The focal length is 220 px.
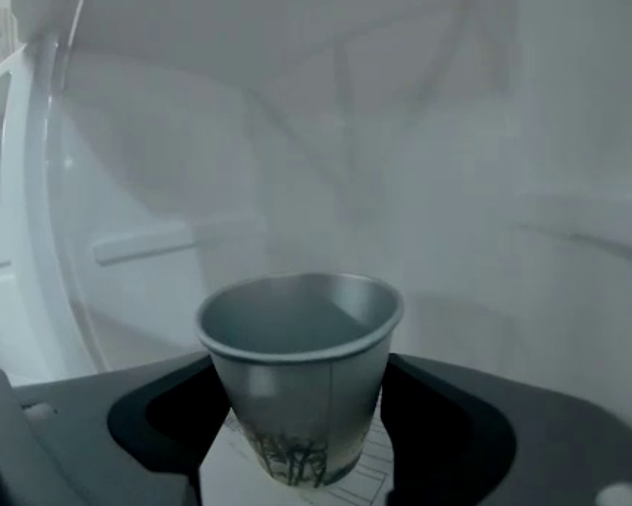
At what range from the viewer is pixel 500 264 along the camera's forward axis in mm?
127

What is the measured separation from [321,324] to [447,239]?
0.356ft

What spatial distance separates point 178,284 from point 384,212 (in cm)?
17.3

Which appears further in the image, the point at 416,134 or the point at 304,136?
the point at 304,136

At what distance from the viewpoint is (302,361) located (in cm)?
4.9

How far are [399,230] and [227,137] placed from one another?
0.18 meters

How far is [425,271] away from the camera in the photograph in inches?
6.16

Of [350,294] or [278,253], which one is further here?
[278,253]

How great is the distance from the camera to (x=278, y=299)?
0.10m

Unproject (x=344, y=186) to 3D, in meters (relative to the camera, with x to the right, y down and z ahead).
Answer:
(0.023, -0.054, 0.174)

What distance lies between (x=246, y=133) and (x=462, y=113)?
0.19 metres

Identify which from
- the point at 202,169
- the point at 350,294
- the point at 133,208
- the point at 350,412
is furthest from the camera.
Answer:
the point at 202,169

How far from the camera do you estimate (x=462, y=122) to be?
12.1 cm

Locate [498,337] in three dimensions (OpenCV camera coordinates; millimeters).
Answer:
(136, 63, 134)

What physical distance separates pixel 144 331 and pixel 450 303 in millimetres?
232

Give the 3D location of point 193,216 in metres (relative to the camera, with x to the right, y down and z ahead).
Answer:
(-0.103, -0.030, 0.170)

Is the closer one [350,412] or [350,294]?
[350,412]

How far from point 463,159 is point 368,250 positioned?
0.10 metres

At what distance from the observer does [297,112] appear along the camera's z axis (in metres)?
0.18

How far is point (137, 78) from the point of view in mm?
115

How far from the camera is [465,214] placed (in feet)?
0.44

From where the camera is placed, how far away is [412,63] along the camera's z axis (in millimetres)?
125

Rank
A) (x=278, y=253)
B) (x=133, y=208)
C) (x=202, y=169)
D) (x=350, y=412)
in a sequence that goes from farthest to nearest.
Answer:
1. (x=278, y=253)
2. (x=202, y=169)
3. (x=133, y=208)
4. (x=350, y=412)
